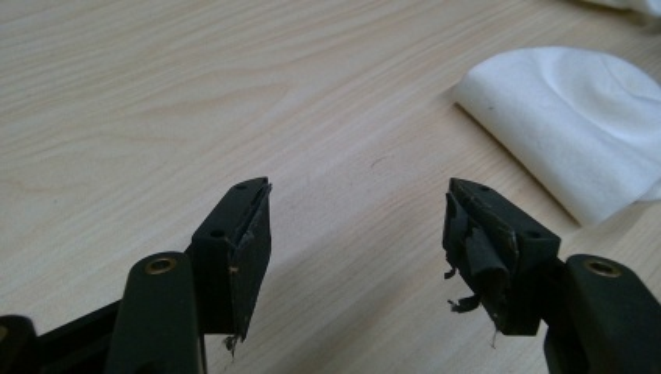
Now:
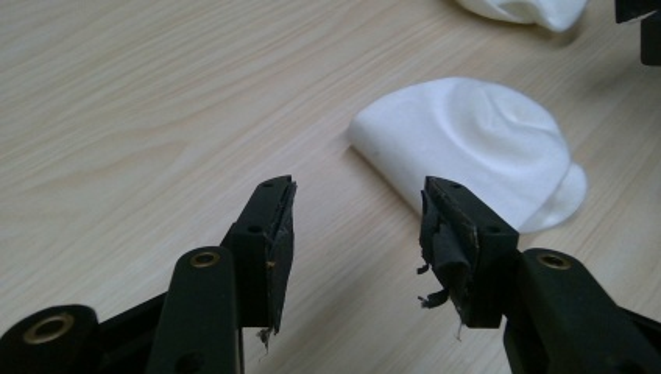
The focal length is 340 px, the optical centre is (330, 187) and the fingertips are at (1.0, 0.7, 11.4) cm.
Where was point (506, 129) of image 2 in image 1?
[625, 95]
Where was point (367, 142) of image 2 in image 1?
[481, 96]
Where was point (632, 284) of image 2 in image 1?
out of view
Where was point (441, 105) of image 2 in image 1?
[550, 70]
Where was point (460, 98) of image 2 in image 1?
[573, 63]
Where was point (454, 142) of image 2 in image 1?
[569, 104]
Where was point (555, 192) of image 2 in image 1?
out of view
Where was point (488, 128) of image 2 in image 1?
[607, 92]
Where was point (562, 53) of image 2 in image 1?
[659, 38]
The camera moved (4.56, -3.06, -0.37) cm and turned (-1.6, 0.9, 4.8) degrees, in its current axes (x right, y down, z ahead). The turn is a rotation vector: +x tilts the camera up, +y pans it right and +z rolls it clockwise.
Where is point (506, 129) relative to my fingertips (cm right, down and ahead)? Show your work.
Match in image 1: (625, 95)
Lens distortion: small
Without the rotation = (625, 95) rotated by (1.6, -0.9, -4.8) degrees = (609, 62)
Disparity in x = 609 - 506 = 103 px
Pixels from centre = 609 - 330 = 279 px
Depth = (focal length × move right - pixels from centre × move ahead) / disparity = (340 × 4.56 - 279 × (-0.37)) / 103 = (1550.4 - (-103.23)) / 103 = 1653.63 / 103 = 16.1 cm
Right of the camera = (x - centre x) × depth / focal length = (506 - 330) × 16.1 / 340 = 8.3 cm
Down from the camera = (y - centre y) × depth / focal length = (129 - 187) × 16.1 / 340 = -2.7 cm
Offset = (right, down, depth) - fingertips = (8.3, -2.7, 16.1) - (1.0, 0.7, 11.4) = (7.3, -3.4, 4.7) cm
Between the fingers? no
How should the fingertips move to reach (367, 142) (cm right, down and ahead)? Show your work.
Match in image 1: (481, 96)
Lens distortion: small
Without the rotation = (481, 96) rotated by (1.6, -0.9, -4.8) degrees = (467, 74)
Disparity in x = 467 - 367 = 100 px
Pixels from centre = 467 - 330 = 137 px
Depth = (focal length × move right - pixels from centre × move ahead) / disparity = (340 × 4.56 - 137 × (-0.37)) / 100 = (1550.4 - (-50.69)) / 100 = 1601.09 / 100 = 16.0 cm
Right of the camera = (x - centre x) × depth / focal length = (367 - 330) × 16.0 / 340 = 1.7 cm
Down from the camera = (y - centre y) × depth / focal length = (142 - 187) × 16.0 / 340 = -2.1 cm
Offset = (right, down, depth) - fingertips = (1.7, -2.1, 16.0) - (1.0, 0.7, 11.4) = (0.7, -2.8, 4.6) cm
Between the fingers? no
